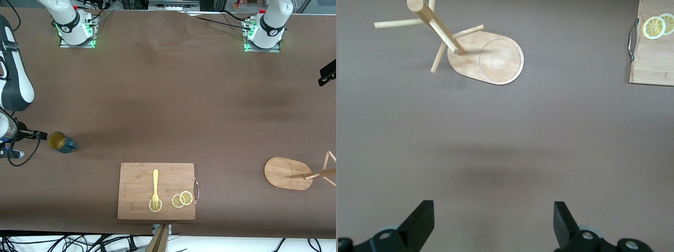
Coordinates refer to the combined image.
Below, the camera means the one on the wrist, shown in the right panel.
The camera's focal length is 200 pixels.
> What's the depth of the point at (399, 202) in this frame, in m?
0.646 m
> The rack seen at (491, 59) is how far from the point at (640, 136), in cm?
51.0 cm
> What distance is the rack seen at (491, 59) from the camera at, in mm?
582 mm
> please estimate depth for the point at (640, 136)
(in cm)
62.2 cm
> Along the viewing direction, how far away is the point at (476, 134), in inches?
24.4 in
